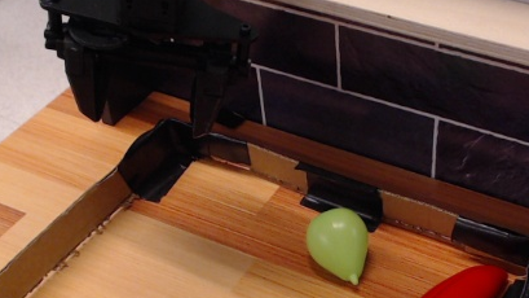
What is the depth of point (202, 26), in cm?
38.6
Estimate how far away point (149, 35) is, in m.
0.375
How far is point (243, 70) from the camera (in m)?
0.404
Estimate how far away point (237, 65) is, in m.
0.401
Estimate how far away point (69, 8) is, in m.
0.374
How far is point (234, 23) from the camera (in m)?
0.392
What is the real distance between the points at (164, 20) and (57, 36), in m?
0.059
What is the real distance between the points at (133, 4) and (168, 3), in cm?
1.6
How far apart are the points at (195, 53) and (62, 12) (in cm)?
6.5
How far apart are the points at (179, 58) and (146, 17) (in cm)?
3.1
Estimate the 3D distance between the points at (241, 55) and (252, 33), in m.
0.014
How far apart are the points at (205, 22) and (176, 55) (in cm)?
2.3
